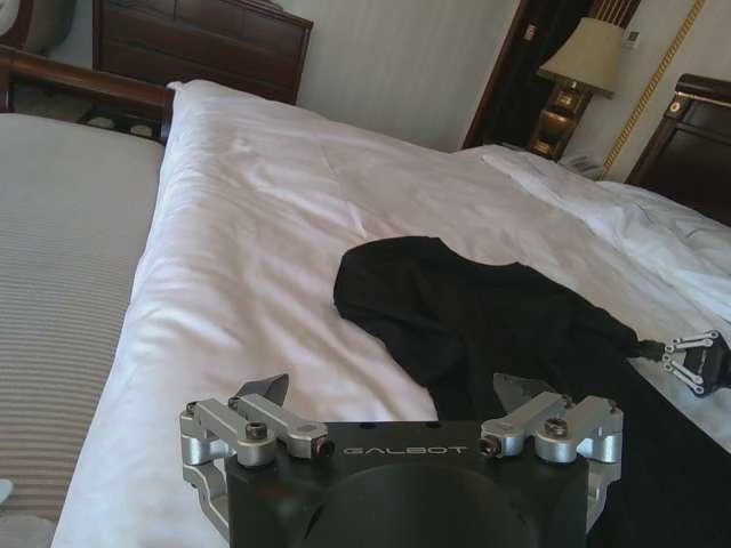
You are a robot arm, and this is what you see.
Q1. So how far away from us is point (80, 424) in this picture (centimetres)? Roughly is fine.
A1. 50 centimetres

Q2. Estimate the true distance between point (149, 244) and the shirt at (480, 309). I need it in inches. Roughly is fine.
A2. 21 inches

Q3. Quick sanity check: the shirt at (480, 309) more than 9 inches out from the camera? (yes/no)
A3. yes

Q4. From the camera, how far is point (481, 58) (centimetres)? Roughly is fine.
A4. 352 centimetres

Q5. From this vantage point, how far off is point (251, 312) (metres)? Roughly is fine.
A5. 0.50 metres

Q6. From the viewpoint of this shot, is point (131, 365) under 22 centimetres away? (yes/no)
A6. no

